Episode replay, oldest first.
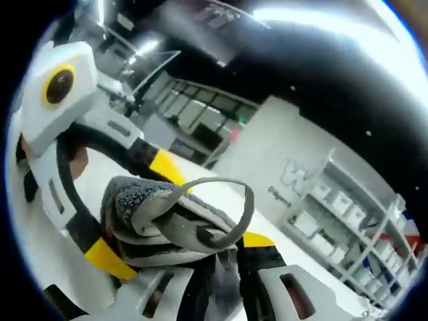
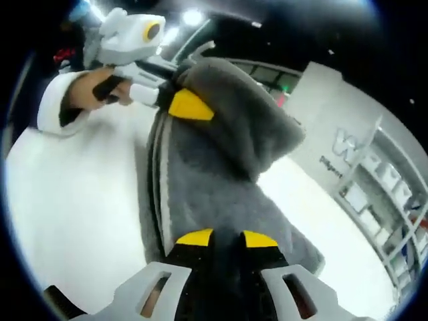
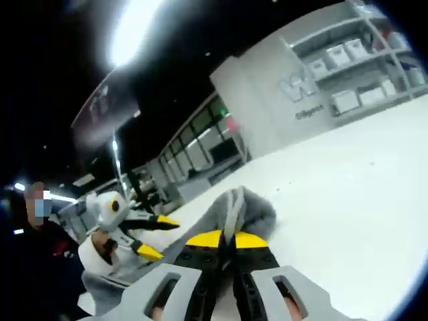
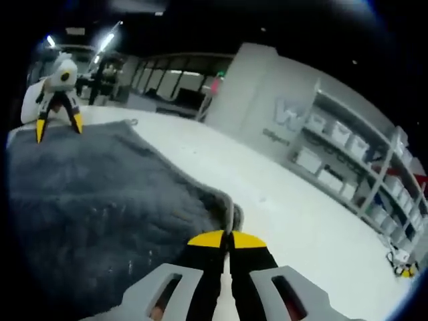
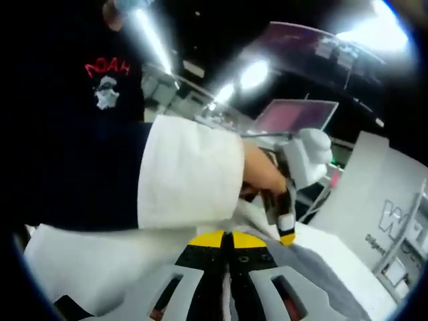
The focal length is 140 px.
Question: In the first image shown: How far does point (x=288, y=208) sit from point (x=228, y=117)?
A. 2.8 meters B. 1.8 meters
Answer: A.

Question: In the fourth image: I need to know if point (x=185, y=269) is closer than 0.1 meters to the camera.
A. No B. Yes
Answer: B.

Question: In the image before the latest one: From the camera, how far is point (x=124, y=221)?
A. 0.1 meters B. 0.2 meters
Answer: A.

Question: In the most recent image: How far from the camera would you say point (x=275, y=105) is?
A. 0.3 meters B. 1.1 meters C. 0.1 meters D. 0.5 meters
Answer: D.

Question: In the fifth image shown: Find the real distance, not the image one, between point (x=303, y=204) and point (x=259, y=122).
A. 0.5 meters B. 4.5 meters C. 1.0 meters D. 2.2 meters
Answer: D.

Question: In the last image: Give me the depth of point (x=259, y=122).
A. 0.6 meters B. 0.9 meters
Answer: A.

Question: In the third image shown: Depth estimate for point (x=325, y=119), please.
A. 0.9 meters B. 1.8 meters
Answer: B.

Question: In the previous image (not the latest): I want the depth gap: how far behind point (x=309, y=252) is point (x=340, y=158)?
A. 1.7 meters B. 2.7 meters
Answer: A.

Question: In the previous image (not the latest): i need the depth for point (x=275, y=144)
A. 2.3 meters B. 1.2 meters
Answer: A.

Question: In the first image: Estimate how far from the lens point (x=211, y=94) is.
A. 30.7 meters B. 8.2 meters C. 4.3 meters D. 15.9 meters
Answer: C.

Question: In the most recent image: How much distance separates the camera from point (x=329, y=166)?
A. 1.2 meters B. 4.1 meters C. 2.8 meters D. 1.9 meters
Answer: C.

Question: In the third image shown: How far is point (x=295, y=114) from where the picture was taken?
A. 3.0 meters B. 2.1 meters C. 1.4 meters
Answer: B.

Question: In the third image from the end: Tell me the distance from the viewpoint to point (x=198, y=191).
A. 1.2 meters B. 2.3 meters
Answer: B.

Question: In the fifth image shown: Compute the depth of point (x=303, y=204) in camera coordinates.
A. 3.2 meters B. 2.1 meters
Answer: B.

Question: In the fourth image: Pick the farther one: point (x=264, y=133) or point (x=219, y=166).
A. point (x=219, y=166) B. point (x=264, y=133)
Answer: B.

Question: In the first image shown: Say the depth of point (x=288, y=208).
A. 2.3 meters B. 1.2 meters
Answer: A.

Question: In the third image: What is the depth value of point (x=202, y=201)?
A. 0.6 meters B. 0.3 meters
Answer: A.

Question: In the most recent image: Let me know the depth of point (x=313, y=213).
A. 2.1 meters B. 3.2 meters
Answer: A.

